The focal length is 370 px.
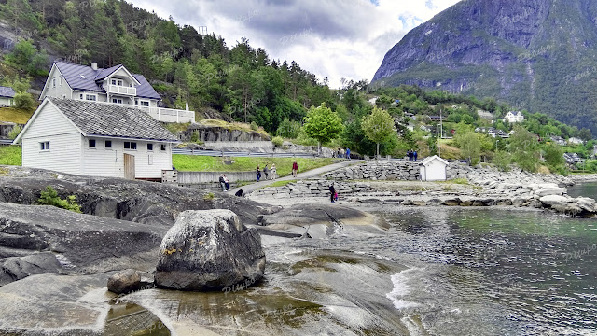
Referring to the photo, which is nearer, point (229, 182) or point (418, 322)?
point (418, 322)

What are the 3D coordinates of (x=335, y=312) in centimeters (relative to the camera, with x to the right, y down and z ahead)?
(87, 340, 879)

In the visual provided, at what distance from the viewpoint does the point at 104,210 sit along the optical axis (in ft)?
55.9

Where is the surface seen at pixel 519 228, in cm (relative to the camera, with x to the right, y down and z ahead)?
(1501, 409, 2538)

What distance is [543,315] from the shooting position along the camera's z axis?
34.2 feet

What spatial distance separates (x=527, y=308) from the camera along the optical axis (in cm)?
1100

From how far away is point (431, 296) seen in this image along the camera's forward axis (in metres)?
11.9

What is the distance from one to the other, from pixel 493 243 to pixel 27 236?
21013mm

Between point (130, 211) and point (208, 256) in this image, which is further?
point (130, 211)

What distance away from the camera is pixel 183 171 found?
116ft

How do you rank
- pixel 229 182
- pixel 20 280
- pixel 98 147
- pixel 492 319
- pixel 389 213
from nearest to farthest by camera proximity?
pixel 20 280 → pixel 492 319 → pixel 98 147 → pixel 389 213 → pixel 229 182

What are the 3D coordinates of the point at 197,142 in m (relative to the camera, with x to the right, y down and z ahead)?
(-15.54, -3.94, 57.25)

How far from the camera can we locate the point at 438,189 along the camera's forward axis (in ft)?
163

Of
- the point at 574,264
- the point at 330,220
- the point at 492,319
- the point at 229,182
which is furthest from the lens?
the point at 229,182

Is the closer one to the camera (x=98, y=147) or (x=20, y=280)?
(x=20, y=280)

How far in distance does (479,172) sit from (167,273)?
7296 centimetres

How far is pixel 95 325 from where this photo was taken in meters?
7.12

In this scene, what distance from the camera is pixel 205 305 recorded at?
885 cm

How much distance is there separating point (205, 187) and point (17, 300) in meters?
30.3

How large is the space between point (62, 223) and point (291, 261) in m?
7.98

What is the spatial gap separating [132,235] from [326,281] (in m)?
6.95

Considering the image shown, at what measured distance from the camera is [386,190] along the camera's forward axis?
4894 centimetres

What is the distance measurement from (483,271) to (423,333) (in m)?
7.08
